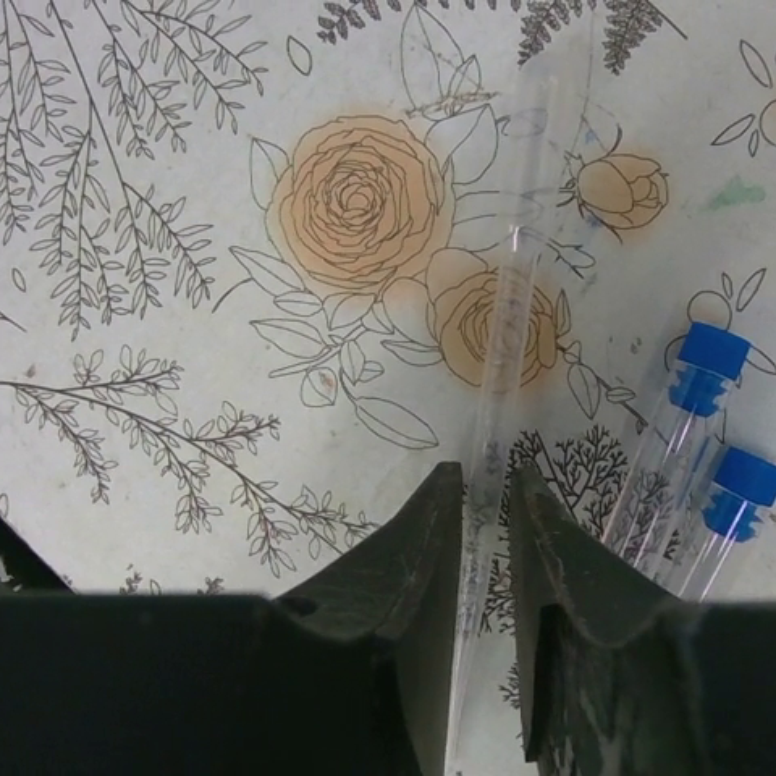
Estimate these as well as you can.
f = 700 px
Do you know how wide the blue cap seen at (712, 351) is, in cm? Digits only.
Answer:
1.0
